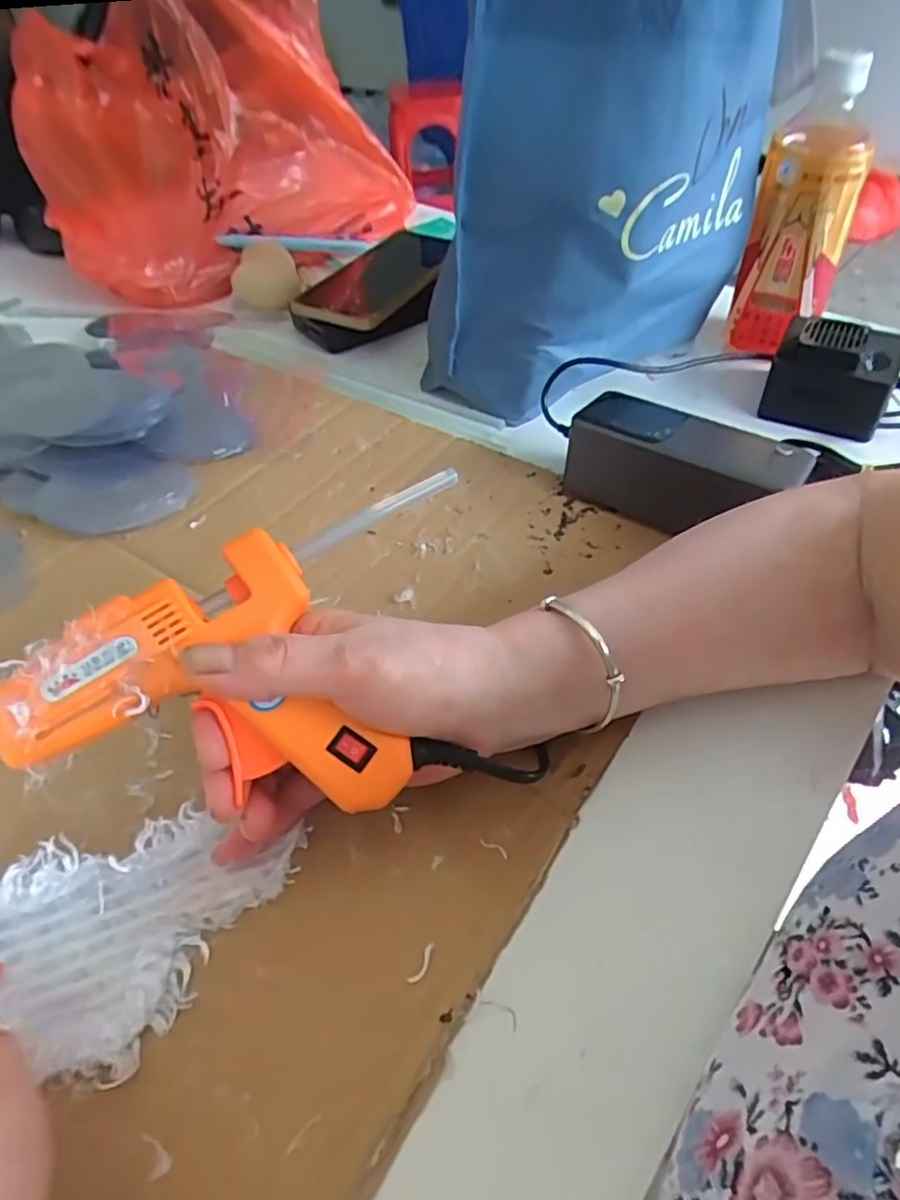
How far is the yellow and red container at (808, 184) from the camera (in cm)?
47.3
